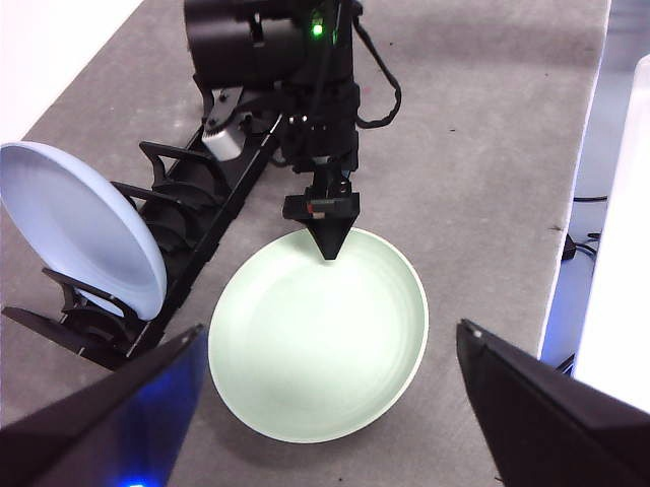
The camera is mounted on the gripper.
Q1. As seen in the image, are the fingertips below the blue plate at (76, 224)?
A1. Yes.

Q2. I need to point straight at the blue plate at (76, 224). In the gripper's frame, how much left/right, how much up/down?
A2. Left by 25.3cm and down by 7.0cm.

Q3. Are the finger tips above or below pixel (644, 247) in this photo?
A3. Below.

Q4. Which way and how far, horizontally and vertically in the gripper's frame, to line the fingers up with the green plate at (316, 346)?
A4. Left by 1.5cm and down by 16.3cm.

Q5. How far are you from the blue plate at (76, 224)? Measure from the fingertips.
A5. 41.4cm.

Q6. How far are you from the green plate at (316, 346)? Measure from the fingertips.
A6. 29.5cm.

